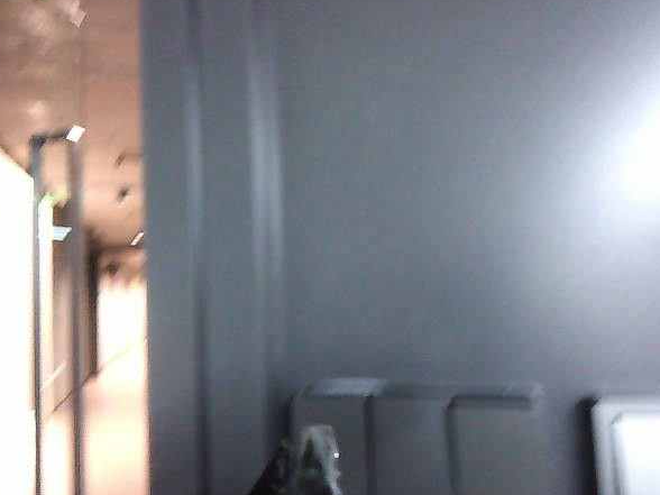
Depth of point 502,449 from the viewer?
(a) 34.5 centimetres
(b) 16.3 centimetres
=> b
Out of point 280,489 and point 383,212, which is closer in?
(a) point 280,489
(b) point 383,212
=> a
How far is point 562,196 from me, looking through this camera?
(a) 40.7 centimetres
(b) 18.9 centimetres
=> b
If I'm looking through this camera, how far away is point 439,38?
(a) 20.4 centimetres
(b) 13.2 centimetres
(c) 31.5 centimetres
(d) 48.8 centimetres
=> a
